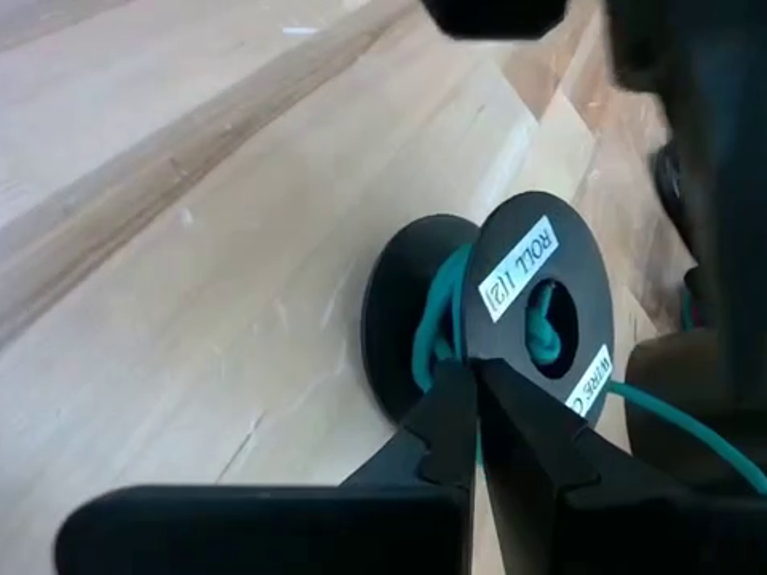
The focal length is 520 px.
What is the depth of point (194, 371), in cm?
10.4
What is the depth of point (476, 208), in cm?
19.5
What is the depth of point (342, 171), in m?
0.151
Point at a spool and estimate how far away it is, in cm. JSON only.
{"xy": [532, 238], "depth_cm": 12.6}
